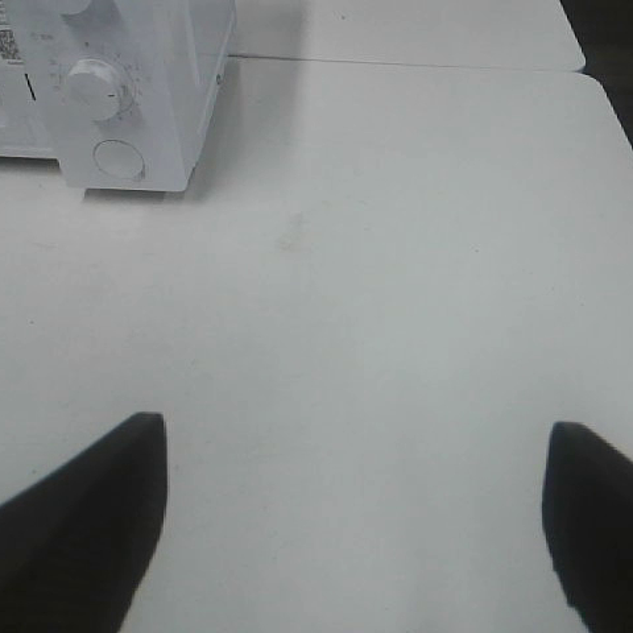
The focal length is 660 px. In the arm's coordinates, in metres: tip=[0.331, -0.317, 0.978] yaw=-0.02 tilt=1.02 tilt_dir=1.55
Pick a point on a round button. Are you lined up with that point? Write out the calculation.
Round button: pixel (119, 158)
Going straight down, the gripper lands: below the image
Offset right in the image ≈ -0.174 m
Offset up in the image ≈ 0.335 m
Image right, in the arm's axes = (cos(yaw), sin(yaw)) = (cos(-0.02), sin(-0.02)) = (1.000, -0.020)
Image up, in the arm's axes = (-sin(yaw), cos(yaw)) = (0.020, 1.000)
Move = offset right × image right + offset up × image up = -0.174 × (1.000, -0.020) + 0.335 × (0.020, 1.000) = (-0.167, 0.338) m
Target = tip + move = (0.331, -0.317) + (-0.167, 0.338) = (0.164, 0.021) m
Distance to move = √((-0.167)² + 0.338²) = 0.377 m
Lined up (within 0.02 m)? 0.377 ≥ 0.02, so no
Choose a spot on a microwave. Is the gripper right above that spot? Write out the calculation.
Microwave: pixel (102, 86)
Going straight down, the gripper lands: below the image
Offset right in the image ≈ -0.165 m
Offset up in the image ≈ 0.326 m
Image right, in the arm's axes = (cos(yaw), sin(yaw)) = (cos(-0.02), sin(-0.02)) = (1.000, -0.020)
Image up, in the arm's axes = (-sin(yaw), cos(yaw)) = (0.020, 1.000)
Move = offset right × image right + offset up × image up = -0.165 × (1.000, -0.020) + 0.326 × (0.020, 1.000) = (-0.158, 0.329) m
Target = tip + move = (0.331, -0.317) + (-0.158, 0.329) = (0.173, 0.012) m
Distance to move = √((-0.158)² + 0.329²) = 0.365 m
Lined up (within 0.02 m)? 0.365 ≥ 0.02, so no
